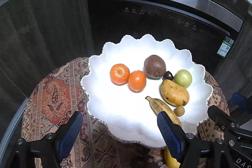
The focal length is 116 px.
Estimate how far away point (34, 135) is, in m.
0.201
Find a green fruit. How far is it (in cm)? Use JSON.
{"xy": [182, 78], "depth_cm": 24.1}
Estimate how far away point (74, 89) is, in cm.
28.5
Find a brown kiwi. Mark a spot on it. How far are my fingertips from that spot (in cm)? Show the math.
Where the fingertips would meet: pixel (119, 112), depth ≈ 13.1 cm
Brown kiwi: pixel (154, 66), depth ≈ 26.1 cm
Forward = object depth - fingertip depth = 26.1 - 13.1 = 13.0 cm
Right of the fingertips ≈ 8.2 cm
Down from the fingertips ≈ -7.1 cm
Straight-line distance = √(forward² + right² + down²) = √(13.0² + 8.2² + (-7.1)²) = 16.9 cm
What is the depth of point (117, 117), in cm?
22.7
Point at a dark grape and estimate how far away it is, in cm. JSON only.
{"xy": [168, 75], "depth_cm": 26.9}
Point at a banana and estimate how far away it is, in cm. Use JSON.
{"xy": [157, 104], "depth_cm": 22.6}
